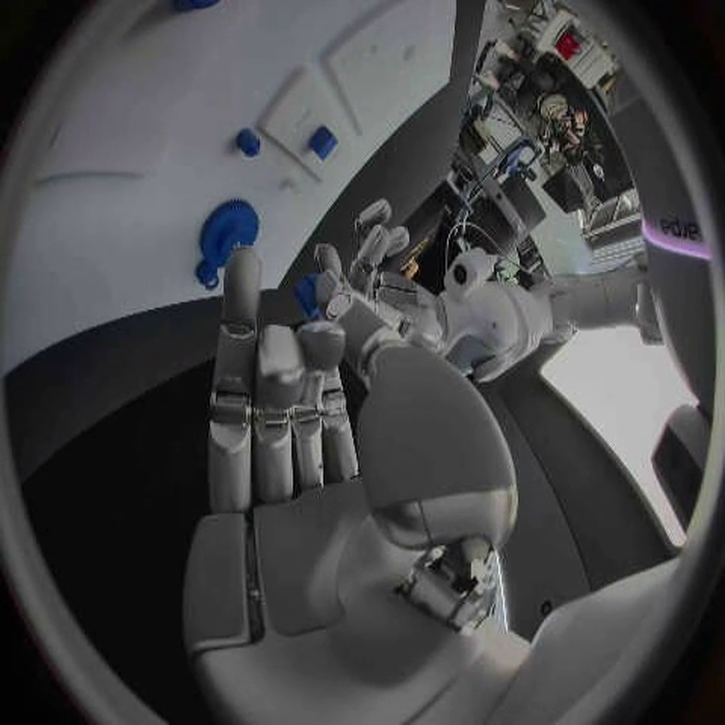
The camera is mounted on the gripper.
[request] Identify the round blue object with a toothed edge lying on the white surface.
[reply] It is a blue gear.
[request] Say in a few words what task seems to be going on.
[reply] Handling small blue parts
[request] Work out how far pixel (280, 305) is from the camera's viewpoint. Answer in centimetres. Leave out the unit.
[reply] 41.9
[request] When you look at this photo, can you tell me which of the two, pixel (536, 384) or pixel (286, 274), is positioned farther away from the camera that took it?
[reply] pixel (536, 384)
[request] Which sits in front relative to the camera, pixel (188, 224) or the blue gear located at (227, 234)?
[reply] pixel (188, 224)
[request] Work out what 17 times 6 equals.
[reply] 17 times 6 equals 102.
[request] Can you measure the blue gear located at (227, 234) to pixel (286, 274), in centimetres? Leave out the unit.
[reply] 18.7
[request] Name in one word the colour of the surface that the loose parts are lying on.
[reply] White
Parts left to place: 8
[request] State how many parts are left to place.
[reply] There are 8 parts left to place.
